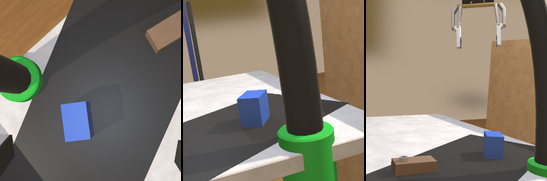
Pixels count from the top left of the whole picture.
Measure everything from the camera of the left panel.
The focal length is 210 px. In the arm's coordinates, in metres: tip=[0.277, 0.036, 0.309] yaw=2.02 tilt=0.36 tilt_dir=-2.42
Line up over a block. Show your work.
Block: pixel (77, 121)
Where the gripper would land: (109, 122)
Offset right in the picture ≈ -0.051 m
Offset up in the picture ≈ 0.002 m
Picture right, in the arm's axes = (cos(yaw), sin(yaw)) = (cos(2.02), sin(2.02)) = (-0.434, 0.901)
Picture up, in the arm's axes = (-sin(yaw), cos(yaw)) = (-0.901, -0.434)
Move = offset right · picture right + offset up · picture up = -0.051 · (-0.434, 0.901) + 0.002 · (-0.901, -0.434) = (0.020, -0.047) m
Target = tip + move = (0.277, 0.036) + (0.020, -0.047) = (0.297, -0.011) m
Distance to move = √(0.020² + (-0.047)²) = 0.051 m
Already lined up (within 0.02 m)? 0.051 ≥ 0.02, so no
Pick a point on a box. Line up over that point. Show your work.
Box: pixel (173, 29)
Where the gripper would land: (109, 122)
Offset right in the picture ≈ 0.107 m
Offset up in the picture ≈ 0.165 m
Picture right, in the arm's axes = (cos(yaw), sin(yaw)) = (cos(2.02), sin(2.02)) = (-0.434, 0.901)
Picture up, in the arm's axes = (-sin(yaw), cos(yaw)) = (-0.901, -0.434)
Move = offset right · picture right + offset up · picture up = 0.107 · (-0.434, 0.901) + 0.165 · (-0.901, -0.434) = (-0.195, 0.025) m
Target = tip + move = (0.277, 0.036) + (-0.195, 0.025) = (0.082, 0.061) m
Distance to move = √((-0.195)² + 0.025²) = 0.197 m
Already lined up (within 0.02 m)? 0.197 ≥ 0.02, so no
